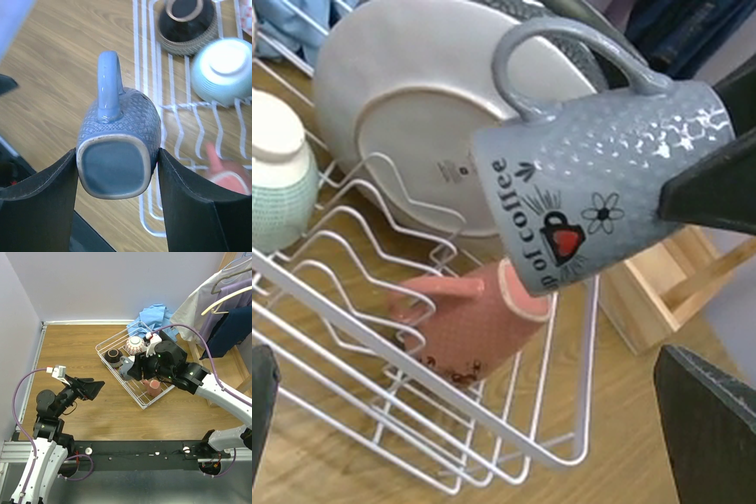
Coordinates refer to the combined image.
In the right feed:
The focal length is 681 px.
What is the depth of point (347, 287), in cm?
48.1
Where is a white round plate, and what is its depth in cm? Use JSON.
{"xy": [401, 85], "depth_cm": 40.2}
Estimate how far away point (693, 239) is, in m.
0.863
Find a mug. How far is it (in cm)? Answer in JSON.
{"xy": [601, 181], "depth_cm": 23.3}
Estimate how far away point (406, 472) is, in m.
0.429
